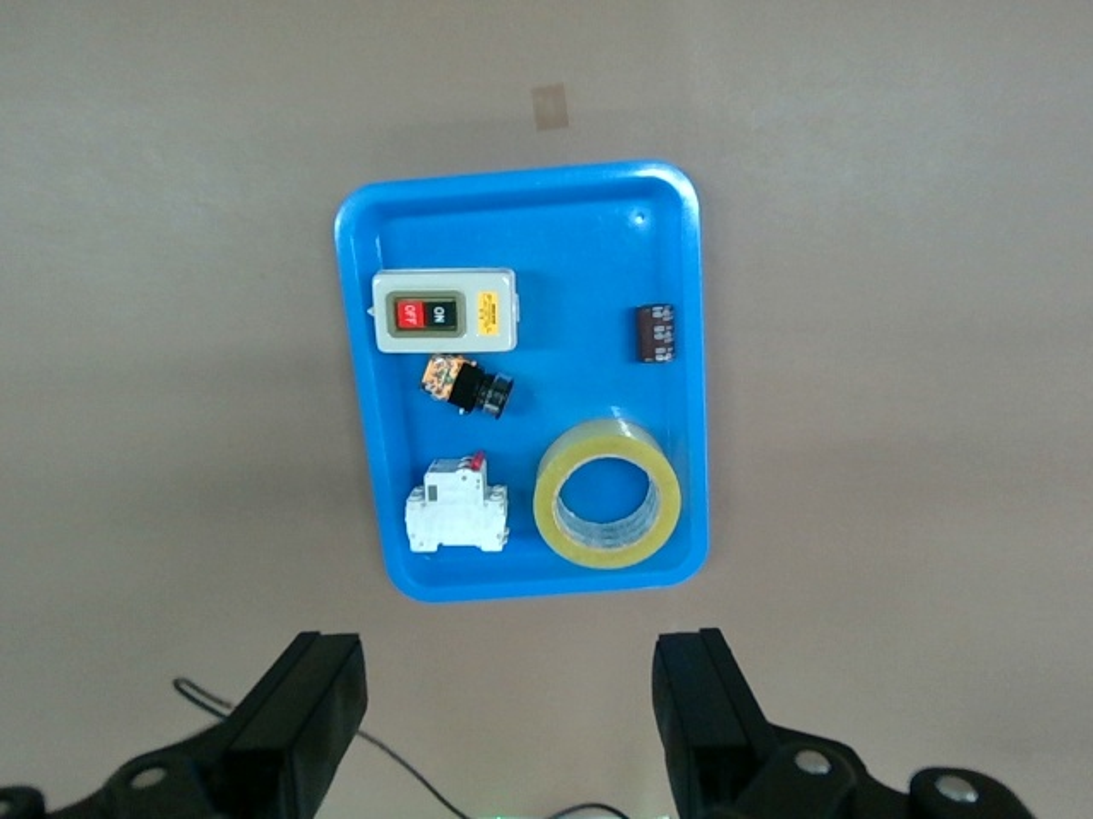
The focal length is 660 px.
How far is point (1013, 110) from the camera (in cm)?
47.9
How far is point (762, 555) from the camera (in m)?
0.57
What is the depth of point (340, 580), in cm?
57.8
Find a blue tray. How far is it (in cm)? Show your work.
Position in the image: (598, 239)
Edges: (512, 173), (548, 593)
Apparent size = sqrt((548 - 512)**2 + (593 - 173)**2) = 422 px
Real size ~ 33.0 cm
Depth = focal length * real size / apparent size = 660 * 33.0 / 422 = 51.6 cm
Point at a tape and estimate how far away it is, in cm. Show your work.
Position in the image: (617, 545)
Edges: (607, 420), (607, 567)
Apparent size = 567 - 420 = 147 px
Real size ~ 11.6 cm
Depth = focal length * real size / apparent size = 660 * 11.6 / 147 = 52.1 cm
